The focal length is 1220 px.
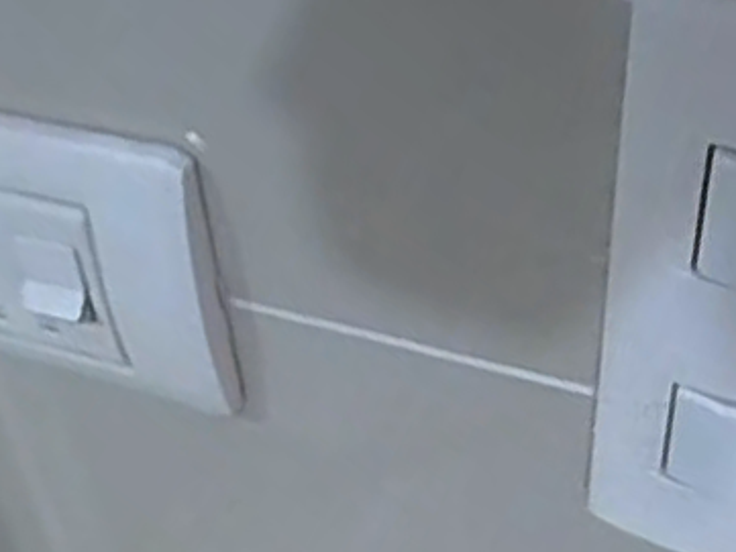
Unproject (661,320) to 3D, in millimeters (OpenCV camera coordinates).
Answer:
(46, 7, 193)

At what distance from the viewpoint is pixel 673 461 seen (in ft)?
0.694

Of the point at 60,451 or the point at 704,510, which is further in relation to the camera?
the point at 60,451

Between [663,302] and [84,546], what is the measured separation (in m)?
0.223

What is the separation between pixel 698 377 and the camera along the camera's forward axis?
0.195 meters

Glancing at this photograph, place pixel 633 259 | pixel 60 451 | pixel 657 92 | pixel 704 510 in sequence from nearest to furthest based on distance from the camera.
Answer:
1. pixel 657 92
2. pixel 633 259
3. pixel 704 510
4. pixel 60 451

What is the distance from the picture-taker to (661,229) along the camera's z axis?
182 millimetres

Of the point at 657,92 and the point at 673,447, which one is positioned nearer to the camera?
the point at 657,92

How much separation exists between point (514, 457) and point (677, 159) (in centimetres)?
9.7

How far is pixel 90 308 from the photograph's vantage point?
0.248 m

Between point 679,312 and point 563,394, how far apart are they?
1.66 inches

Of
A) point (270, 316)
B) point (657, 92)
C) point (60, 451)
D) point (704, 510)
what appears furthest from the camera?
point (60, 451)

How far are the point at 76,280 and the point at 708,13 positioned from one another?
139 millimetres

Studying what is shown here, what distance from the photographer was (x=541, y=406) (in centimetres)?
23.3

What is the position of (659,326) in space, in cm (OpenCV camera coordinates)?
(4.6, 0.8, 19.4)

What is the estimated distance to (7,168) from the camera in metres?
0.236

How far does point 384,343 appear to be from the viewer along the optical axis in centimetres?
23.7

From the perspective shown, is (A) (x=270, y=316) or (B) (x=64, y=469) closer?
(A) (x=270, y=316)

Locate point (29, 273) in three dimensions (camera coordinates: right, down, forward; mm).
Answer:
(-70, 0, 250)

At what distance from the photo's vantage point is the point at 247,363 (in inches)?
10.16

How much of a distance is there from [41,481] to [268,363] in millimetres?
112

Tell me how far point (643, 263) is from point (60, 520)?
0.220 m

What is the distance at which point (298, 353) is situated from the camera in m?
0.250
